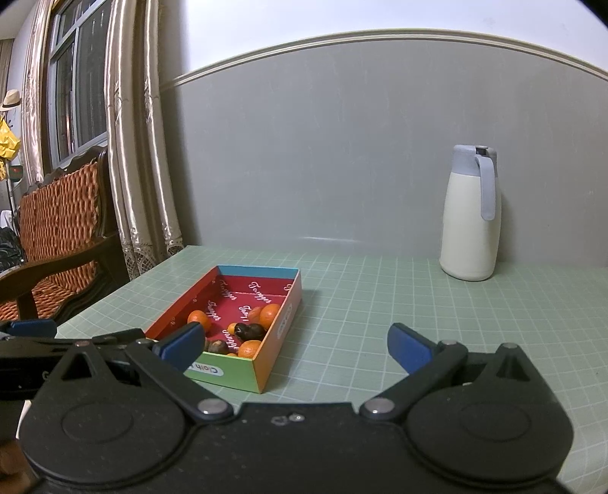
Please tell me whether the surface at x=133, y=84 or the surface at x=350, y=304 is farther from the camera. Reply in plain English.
The surface at x=133, y=84 is farther.
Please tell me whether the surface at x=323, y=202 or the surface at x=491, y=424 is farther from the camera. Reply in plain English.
The surface at x=323, y=202 is farther.
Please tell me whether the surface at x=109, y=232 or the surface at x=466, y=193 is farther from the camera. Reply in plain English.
The surface at x=109, y=232 is farther.
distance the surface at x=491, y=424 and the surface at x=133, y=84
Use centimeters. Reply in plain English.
102.2 cm
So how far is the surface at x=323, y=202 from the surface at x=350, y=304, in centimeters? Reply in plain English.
About 31.7 cm, straight-line.
